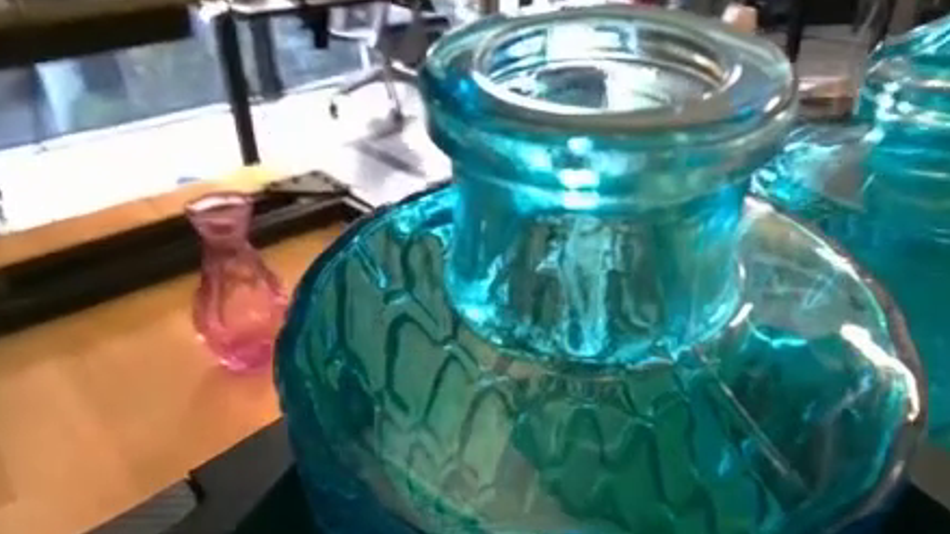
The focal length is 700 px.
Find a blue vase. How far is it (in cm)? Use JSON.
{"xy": [600, 385], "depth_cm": 6.6}
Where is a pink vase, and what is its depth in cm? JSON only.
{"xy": [241, 297], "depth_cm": 43.0}
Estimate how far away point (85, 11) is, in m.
0.816
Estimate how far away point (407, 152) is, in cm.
321.0
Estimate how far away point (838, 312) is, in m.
0.074
